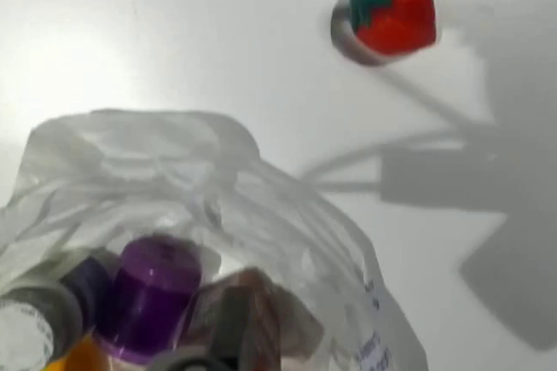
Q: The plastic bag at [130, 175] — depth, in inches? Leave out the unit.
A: 12.1
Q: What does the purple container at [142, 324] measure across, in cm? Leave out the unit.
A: 4.1
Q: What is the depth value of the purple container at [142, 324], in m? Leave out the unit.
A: 0.340
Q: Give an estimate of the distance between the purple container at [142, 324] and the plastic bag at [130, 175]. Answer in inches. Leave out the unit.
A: 3.4
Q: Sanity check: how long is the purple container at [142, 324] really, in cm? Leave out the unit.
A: 7.3
